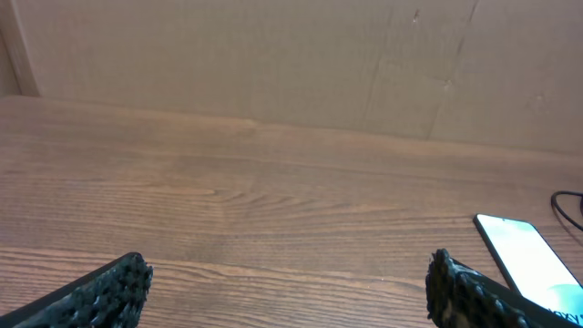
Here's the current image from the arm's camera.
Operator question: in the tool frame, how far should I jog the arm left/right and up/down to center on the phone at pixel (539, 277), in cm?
It's 26.7 cm to the right and 17.6 cm down.

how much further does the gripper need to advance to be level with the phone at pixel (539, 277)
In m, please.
About 0.160 m, forward only.

